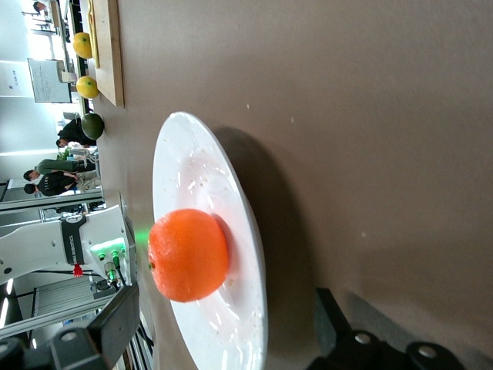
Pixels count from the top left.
How far are the pincers' tips from the plate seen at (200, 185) in mm? Reply in plain English.
approx 133 millimetres

Horizontal and vertical move so the jaws point at the orange in mm? Reply in plain English.
Go 33 millimetres to the left and 1 millimetre up.

Depth estimate for the orange, please. (Unit: mm) Reply in plain English.
It's 223 millimetres away.

